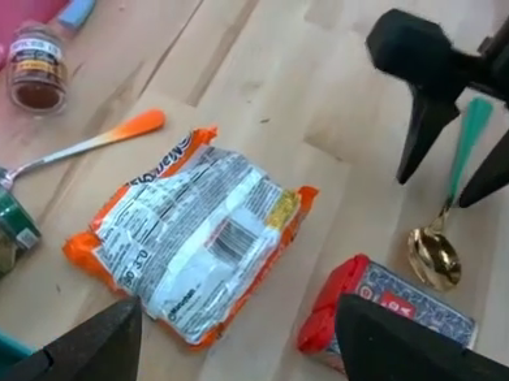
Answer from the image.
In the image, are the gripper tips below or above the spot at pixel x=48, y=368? Above.
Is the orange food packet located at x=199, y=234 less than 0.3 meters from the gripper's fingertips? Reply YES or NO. YES.
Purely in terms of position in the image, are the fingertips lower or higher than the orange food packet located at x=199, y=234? Lower.
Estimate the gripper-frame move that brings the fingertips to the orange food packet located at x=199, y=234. Left: 0.012 meters; down: 0.030 meters; forward: 0.145 meters.
